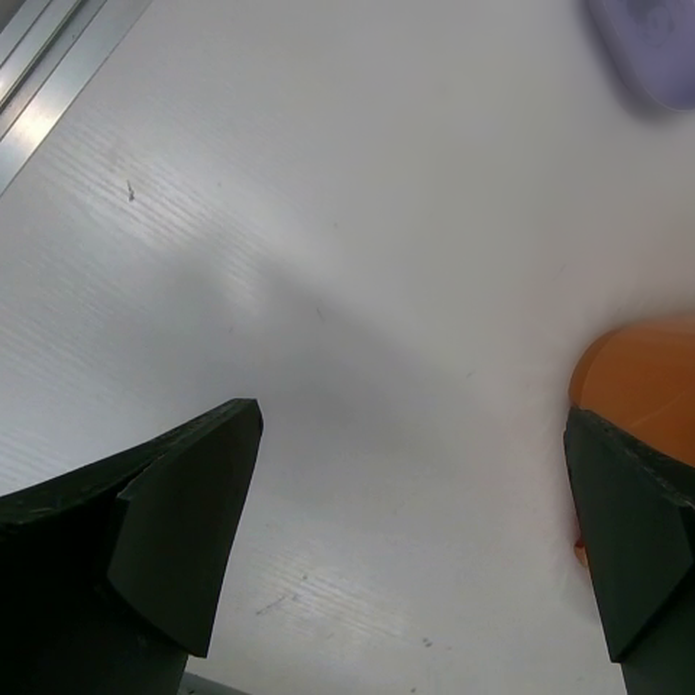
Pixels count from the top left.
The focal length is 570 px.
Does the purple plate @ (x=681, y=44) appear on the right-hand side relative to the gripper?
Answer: yes
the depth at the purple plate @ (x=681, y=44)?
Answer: ~42.6 centimetres
